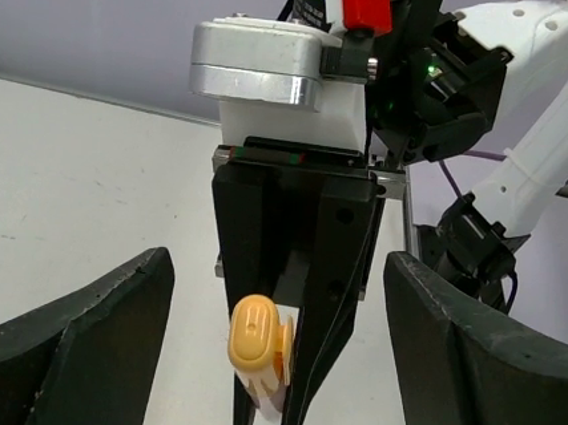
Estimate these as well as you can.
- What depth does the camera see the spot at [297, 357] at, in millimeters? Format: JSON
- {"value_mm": 215}
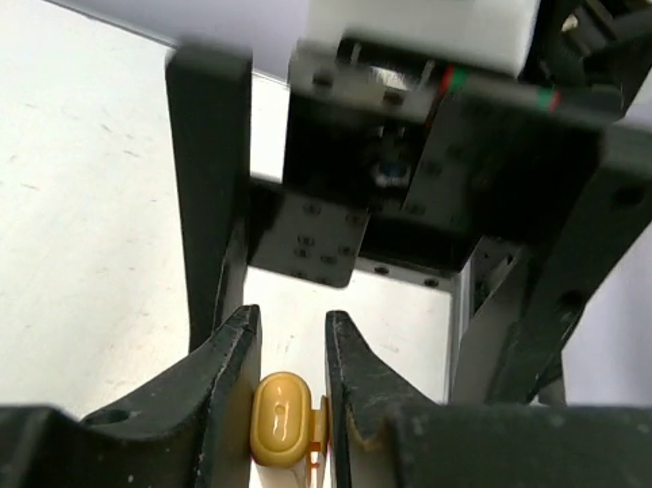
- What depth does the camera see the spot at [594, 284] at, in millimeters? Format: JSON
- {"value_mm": 148}
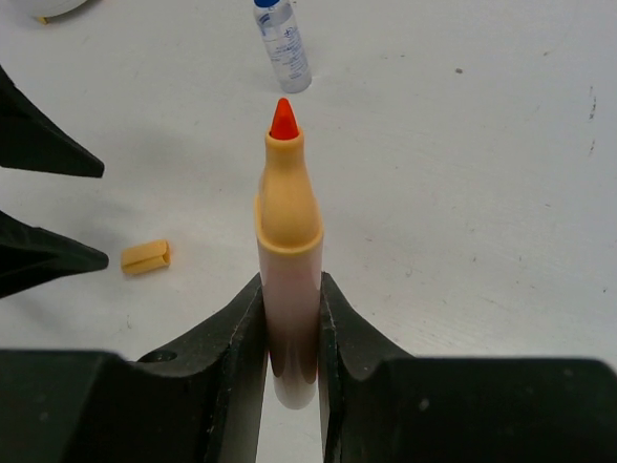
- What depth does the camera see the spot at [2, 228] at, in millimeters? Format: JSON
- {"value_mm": 211}
